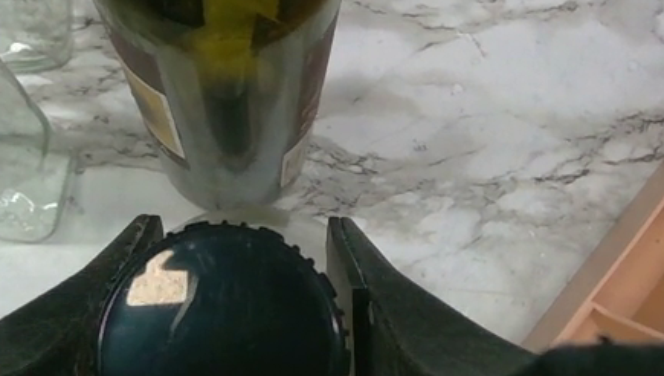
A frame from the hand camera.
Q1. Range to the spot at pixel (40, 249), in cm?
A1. 31.9

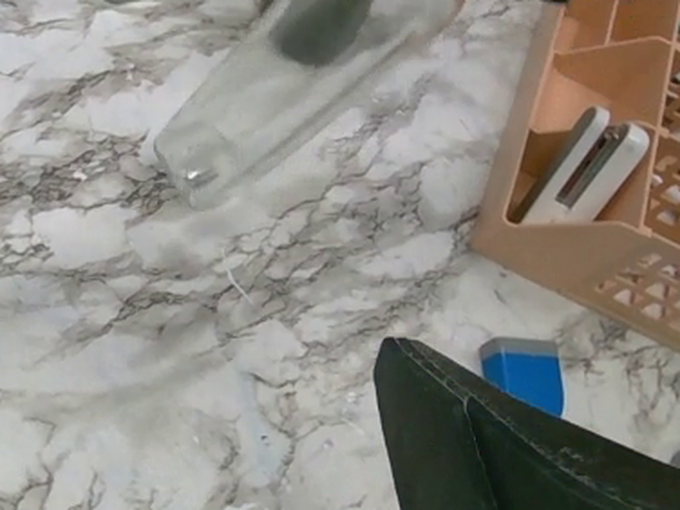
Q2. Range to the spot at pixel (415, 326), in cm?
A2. 51.7

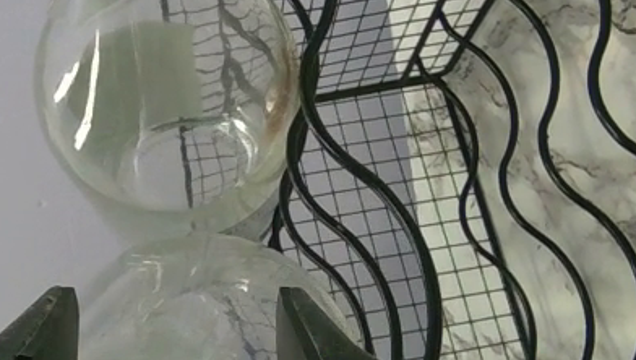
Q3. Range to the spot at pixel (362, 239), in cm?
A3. 50.7

